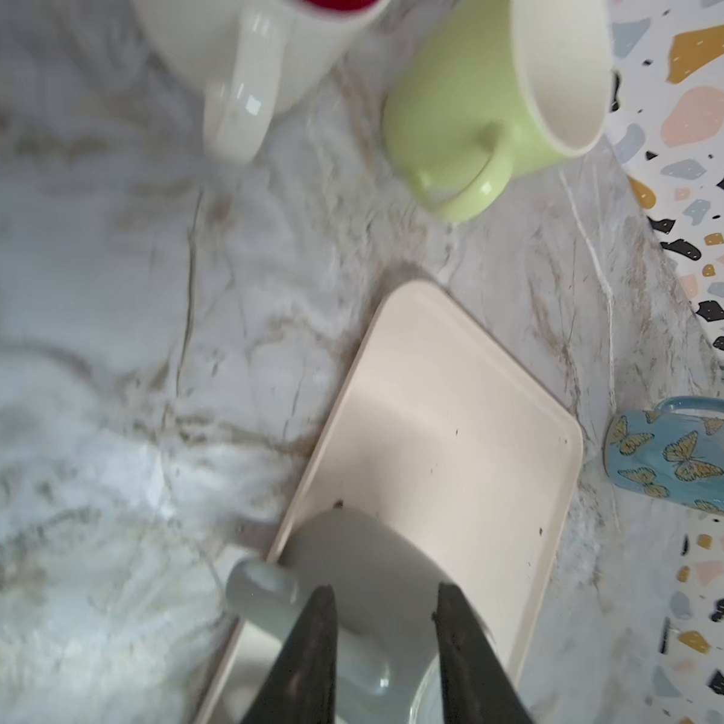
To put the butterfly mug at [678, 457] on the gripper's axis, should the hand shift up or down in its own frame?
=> down
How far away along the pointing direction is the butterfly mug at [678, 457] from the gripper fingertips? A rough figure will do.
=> 25 cm
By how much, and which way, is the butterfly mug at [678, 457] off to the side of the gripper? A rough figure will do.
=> 27 cm right
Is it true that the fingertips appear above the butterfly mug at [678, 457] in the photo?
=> no
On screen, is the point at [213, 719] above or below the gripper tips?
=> below
